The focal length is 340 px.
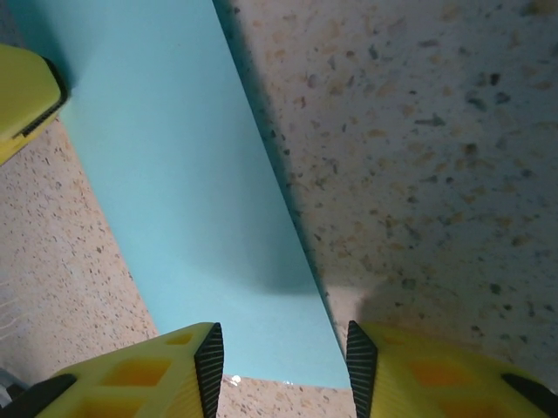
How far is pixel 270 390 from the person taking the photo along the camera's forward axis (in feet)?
0.432

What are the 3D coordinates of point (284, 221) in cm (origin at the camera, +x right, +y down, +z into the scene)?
(0.1, 0.3, 9.6)

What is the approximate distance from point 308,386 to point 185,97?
10.3 centimetres

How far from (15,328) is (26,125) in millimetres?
330

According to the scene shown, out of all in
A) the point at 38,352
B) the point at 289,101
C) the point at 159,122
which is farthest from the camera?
the point at 38,352

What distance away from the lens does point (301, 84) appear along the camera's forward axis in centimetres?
7.8

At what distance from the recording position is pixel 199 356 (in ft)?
0.232

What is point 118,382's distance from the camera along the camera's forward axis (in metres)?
0.065

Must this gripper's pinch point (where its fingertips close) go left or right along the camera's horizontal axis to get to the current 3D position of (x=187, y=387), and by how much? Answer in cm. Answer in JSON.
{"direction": "left", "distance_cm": 1.9}

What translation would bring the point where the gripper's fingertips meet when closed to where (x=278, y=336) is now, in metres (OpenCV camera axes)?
(-0.002, 0.008, 0.024)

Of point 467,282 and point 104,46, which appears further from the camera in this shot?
point 104,46

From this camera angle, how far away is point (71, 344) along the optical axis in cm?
25.3

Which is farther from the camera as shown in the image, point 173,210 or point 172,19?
point 173,210

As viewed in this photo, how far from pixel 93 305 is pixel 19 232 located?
77mm

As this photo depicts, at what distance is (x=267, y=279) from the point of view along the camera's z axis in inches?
4.28

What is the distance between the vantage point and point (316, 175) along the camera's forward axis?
85 mm

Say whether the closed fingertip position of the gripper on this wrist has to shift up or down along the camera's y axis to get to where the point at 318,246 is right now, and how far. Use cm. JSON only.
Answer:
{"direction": "up", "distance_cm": 2.5}

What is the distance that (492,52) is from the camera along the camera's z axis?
5.7cm

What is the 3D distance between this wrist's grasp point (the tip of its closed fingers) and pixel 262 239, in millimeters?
29

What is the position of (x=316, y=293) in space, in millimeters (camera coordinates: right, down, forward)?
(10, 24, 100)

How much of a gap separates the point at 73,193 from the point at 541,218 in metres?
0.175

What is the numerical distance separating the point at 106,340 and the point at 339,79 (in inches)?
8.25

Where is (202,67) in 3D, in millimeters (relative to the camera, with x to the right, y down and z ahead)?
(-21, -39, 91)

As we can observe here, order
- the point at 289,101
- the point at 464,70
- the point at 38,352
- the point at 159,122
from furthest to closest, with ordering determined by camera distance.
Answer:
the point at 38,352, the point at 159,122, the point at 289,101, the point at 464,70

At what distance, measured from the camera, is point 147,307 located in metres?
0.159

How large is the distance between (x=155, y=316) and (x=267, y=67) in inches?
4.99

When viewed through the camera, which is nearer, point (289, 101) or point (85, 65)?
point (289, 101)
